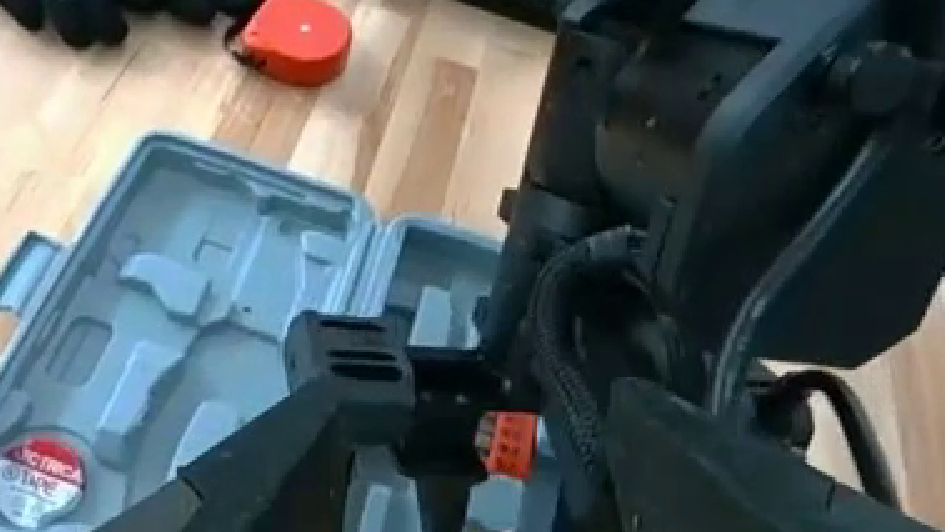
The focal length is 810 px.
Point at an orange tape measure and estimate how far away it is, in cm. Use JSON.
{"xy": [298, 41], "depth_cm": 47.0}
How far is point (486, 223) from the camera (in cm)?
45.1
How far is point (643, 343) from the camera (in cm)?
21.8
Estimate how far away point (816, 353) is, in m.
0.179
